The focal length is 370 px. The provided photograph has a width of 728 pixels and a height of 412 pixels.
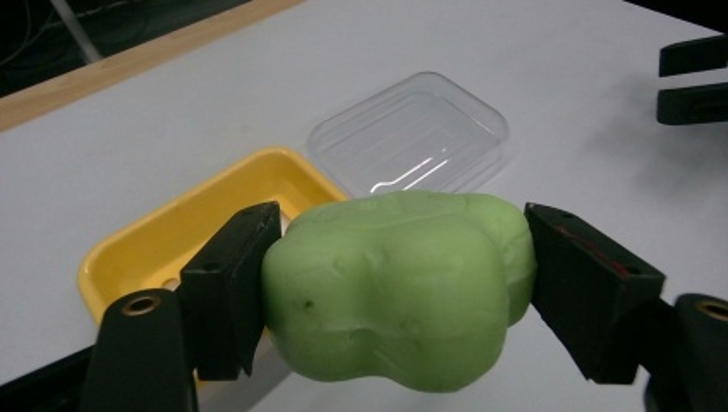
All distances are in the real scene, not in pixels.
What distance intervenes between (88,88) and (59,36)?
61.61 inches

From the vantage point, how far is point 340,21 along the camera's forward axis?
37.9 centimetres

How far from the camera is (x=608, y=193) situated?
0.843ft

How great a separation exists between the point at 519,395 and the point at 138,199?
25.6 centimetres

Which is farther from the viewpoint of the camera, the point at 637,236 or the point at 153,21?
the point at 153,21

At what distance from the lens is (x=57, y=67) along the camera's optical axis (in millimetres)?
1340

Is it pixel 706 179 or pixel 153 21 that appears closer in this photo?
pixel 706 179

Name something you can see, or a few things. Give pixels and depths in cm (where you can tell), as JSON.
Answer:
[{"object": "clear lid", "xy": [409, 131]}, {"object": "yellow tray", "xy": [175, 232], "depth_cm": 20.4}]

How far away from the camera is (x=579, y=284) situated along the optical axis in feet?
0.242

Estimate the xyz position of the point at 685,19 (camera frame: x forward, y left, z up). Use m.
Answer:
(0.419, -0.365, 0.215)

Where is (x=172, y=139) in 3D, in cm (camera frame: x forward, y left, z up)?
(27.7, 14.5, 5.1)

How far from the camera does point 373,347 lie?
0.236 ft

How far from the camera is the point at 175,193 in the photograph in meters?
0.249

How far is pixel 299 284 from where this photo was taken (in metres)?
0.071

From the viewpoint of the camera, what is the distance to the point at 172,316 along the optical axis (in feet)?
0.200

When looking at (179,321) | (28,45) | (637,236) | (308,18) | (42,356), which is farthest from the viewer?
(28,45)

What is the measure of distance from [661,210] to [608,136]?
0.235 feet

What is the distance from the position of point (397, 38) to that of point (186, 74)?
7.82 inches
